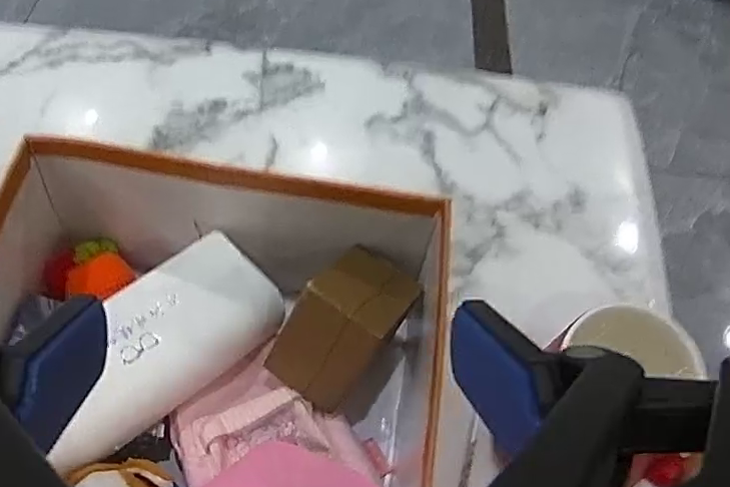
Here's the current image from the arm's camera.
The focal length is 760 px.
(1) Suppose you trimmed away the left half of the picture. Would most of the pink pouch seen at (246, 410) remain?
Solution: no
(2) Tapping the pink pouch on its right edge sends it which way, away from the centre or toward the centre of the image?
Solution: away from the centre
